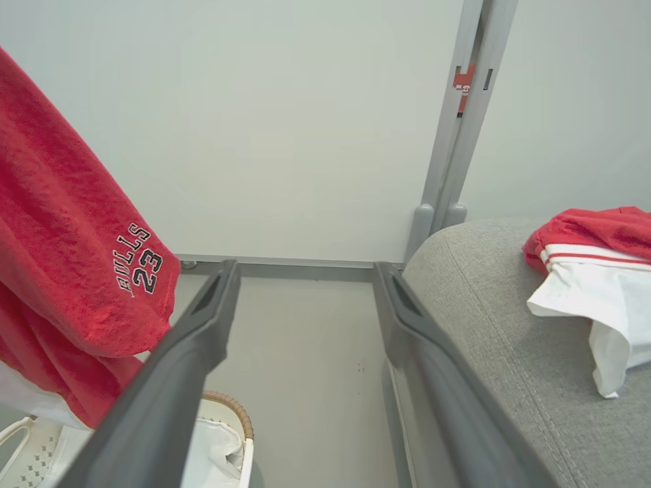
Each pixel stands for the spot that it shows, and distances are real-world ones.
The straight-line distance between point [614, 135] and point [534, 433] is 663 millimetres.
As far as I can tell, point [614, 135] is 655 millimetres from the camera.
The camera's distance to point [642, 28] comes out to 560 millimetres.
Point [521, 74] has a depth from the camera of 599 millimetres.
Point [324, 211] is at a depth of 734 millimetres.
Point [642, 28] and point [79, 49] are 966 millimetres apart.
